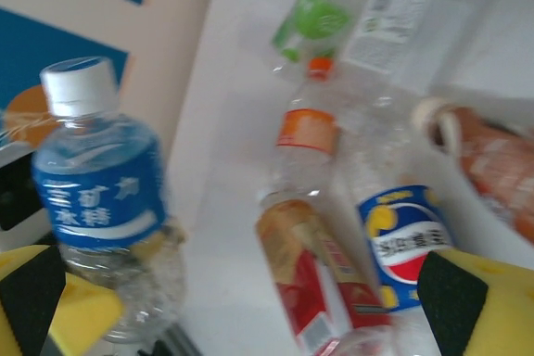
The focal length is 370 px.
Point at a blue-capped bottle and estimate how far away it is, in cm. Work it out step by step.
Position in the image: (98, 170)
Edges: (50, 217), (165, 188)
Apparent size = sqrt((165 - 50)^2 + (217 - 188)^2) = 119 px
True size: about 5.7 cm
Distance = focal length * true size / apparent size = 370 * 5.7 / 119 = 17.7 cm
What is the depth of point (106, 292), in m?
0.19
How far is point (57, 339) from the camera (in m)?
0.18
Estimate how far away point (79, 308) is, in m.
0.18
